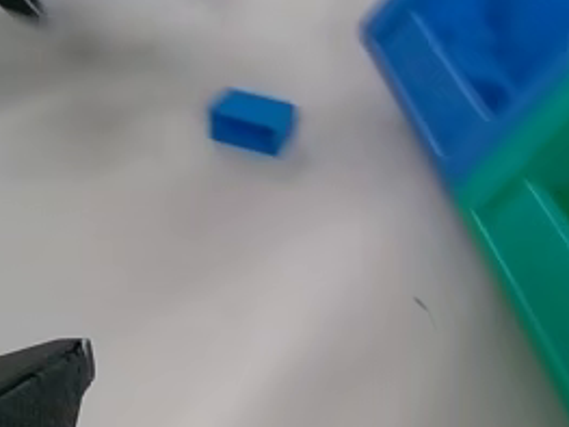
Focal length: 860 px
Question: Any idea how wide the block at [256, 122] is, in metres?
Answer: 0.022

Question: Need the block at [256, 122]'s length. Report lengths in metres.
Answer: 0.033

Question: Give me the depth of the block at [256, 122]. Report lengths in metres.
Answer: 0.334

